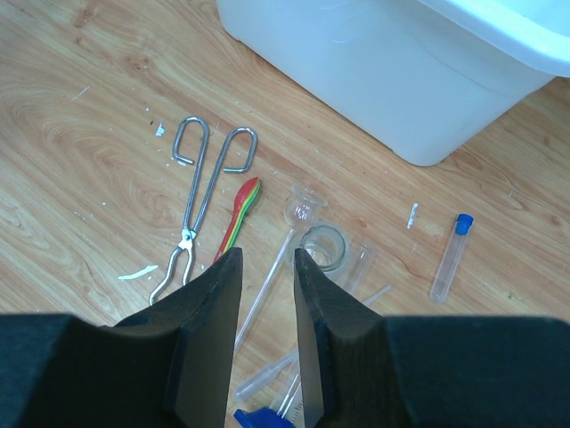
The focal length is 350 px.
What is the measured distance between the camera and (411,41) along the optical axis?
212mm

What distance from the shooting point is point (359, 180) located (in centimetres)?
32.8

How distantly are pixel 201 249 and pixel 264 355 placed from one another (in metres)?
0.104

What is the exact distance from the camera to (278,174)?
0.327m

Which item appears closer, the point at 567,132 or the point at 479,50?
the point at 479,50

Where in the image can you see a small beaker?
(322,248)

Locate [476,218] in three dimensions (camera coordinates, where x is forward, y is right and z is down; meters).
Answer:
(0.321, 0.181, 0.006)

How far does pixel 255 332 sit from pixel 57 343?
10.57 inches

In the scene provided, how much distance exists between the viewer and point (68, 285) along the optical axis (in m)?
0.292

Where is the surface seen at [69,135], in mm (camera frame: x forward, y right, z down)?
(332, -206, -73)

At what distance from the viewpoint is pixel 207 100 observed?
0.347 m

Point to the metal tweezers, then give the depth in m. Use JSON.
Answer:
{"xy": [187, 237], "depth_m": 0.305}

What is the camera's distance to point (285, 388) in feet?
0.900

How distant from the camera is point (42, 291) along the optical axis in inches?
11.43

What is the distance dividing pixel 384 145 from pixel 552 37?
183 millimetres

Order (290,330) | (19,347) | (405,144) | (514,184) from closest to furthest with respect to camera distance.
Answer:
(19,347) → (290,330) → (405,144) → (514,184)

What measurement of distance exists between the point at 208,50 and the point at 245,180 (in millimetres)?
154

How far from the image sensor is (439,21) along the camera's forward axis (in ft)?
0.609

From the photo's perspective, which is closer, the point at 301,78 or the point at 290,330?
the point at 290,330
